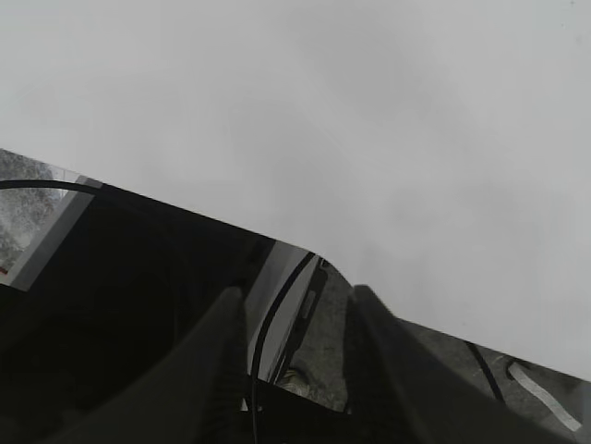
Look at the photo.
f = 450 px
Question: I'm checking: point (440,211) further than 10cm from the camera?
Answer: yes

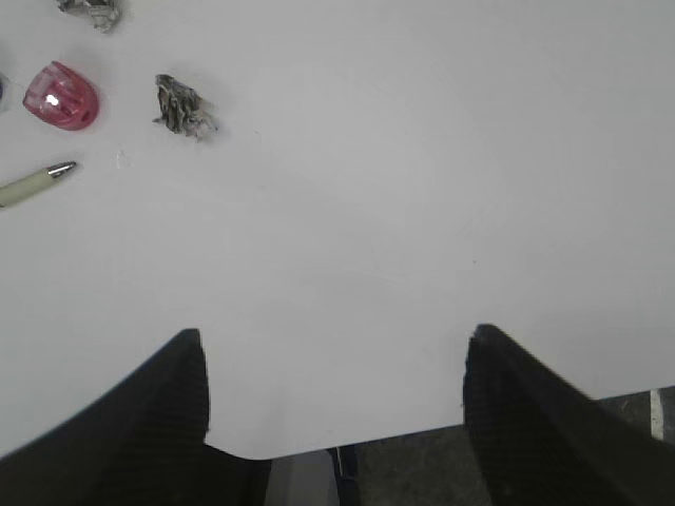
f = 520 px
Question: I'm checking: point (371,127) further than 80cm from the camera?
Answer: no

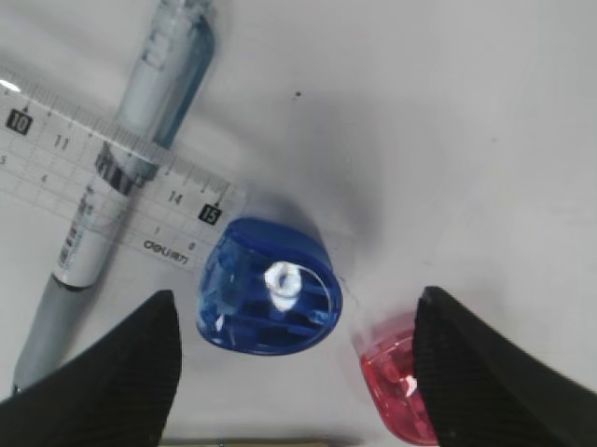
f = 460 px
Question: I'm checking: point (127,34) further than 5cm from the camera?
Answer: yes

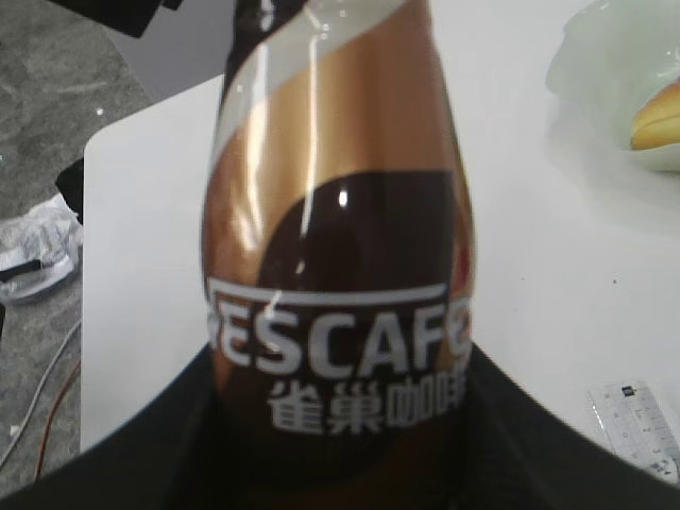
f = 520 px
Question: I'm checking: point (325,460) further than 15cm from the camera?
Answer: no

